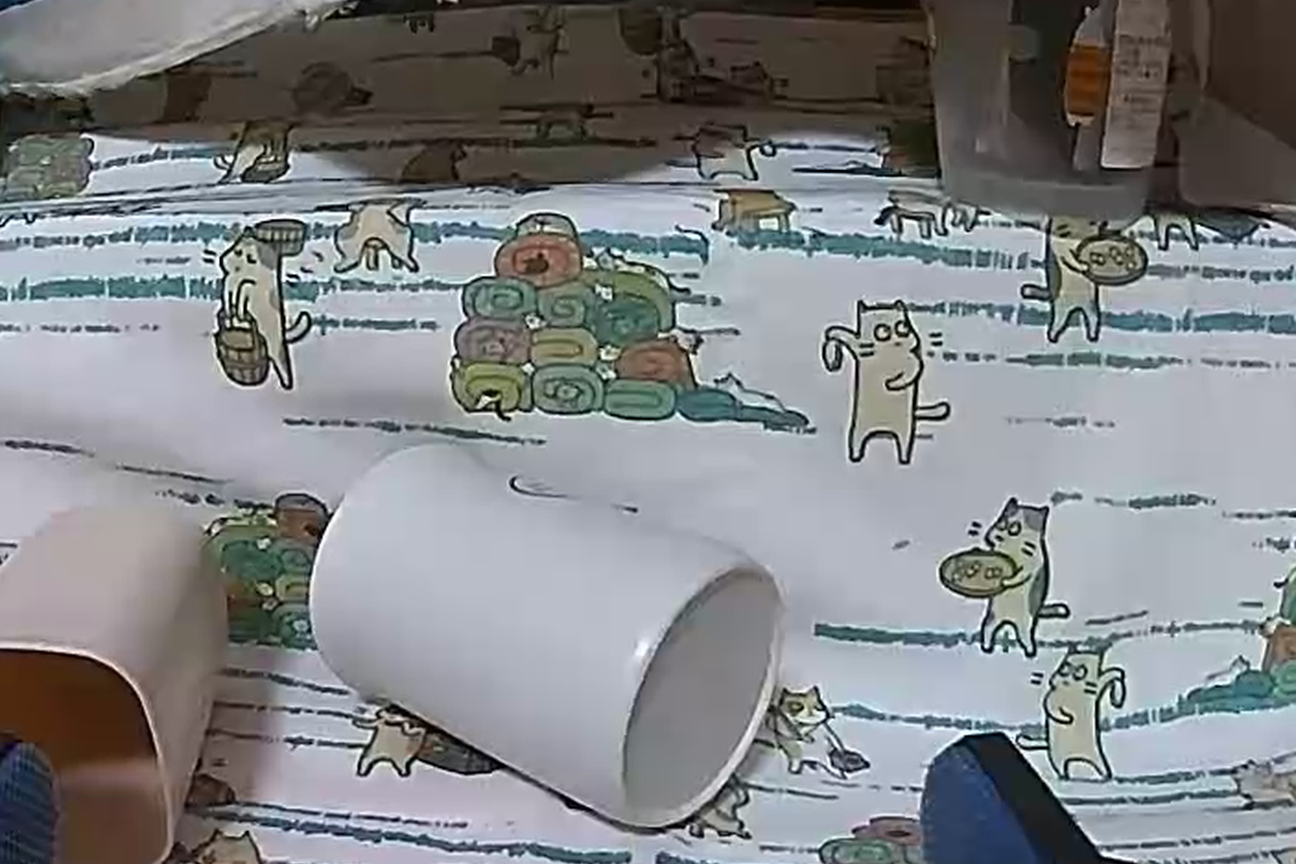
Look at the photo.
How wide must the gripper open to fit around the white cup located at column 600, row 647?
Answer: 7.2 cm
Give the true size of the white cup located at column 600, row 647 along its longest axis.
Answer: 13.2 cm
